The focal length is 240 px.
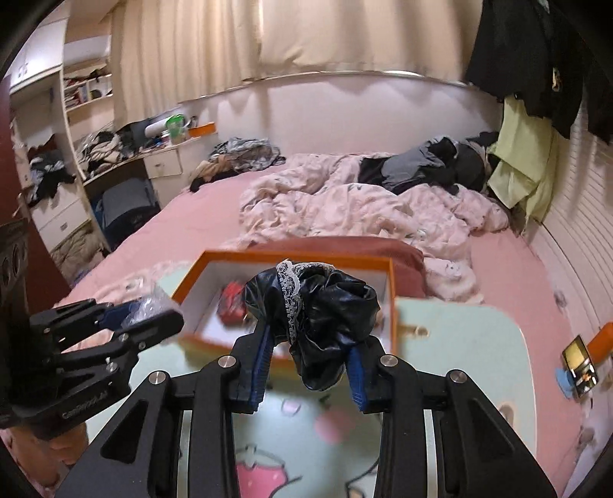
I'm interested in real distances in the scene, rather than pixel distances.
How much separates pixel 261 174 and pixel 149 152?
823 millimetres

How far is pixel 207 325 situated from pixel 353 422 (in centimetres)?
20.9

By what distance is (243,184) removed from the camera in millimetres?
1226

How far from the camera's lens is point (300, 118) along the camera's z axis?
1240 millimetres

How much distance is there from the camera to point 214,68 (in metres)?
1.075

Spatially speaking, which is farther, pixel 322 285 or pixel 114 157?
pixel 114 157

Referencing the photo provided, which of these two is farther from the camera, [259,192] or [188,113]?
[188,113]

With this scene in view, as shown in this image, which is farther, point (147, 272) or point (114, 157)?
point (114, 157)

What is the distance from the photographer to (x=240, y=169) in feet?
4.529

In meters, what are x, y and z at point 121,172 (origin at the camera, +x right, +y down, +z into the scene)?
(-1.505, -0.689, 1.410)

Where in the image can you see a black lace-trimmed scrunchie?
[318,307]

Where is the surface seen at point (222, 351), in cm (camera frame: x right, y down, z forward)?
(-7.6, 8.8, 19.7)

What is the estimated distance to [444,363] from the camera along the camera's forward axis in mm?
203

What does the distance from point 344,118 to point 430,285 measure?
3.666 feet

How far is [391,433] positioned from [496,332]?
0.281 m

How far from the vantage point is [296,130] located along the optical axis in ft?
4.247

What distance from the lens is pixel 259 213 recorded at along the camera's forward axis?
67.0cm

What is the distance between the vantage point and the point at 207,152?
1385 millimetres
